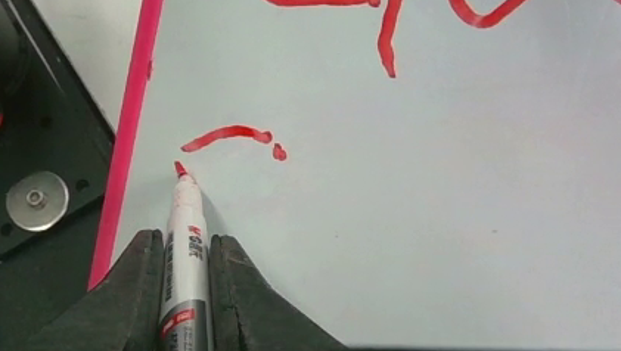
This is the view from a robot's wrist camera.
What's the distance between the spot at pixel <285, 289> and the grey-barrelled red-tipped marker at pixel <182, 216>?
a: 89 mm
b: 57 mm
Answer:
b: 57 mm
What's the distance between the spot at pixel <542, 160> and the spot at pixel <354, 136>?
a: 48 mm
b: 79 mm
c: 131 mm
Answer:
a: 48 mm
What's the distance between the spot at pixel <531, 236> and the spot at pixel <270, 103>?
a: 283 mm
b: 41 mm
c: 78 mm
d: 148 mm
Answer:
c: 78 mm
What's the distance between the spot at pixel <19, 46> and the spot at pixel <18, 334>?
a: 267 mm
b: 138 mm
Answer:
b: 138 mm
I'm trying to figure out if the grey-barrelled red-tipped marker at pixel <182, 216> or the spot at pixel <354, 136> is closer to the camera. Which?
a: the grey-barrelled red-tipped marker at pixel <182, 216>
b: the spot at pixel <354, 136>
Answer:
a: the grey-barrelled red-tipped marker at pixel <182, 216>
